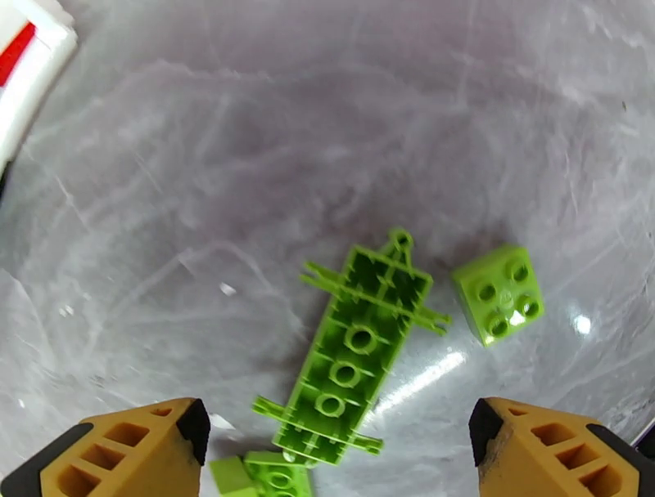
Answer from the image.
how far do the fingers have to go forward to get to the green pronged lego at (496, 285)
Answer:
4.3 cm
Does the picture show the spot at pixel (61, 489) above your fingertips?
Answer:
no
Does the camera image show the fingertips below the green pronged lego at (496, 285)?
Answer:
yes
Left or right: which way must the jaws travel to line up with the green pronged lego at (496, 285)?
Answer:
right
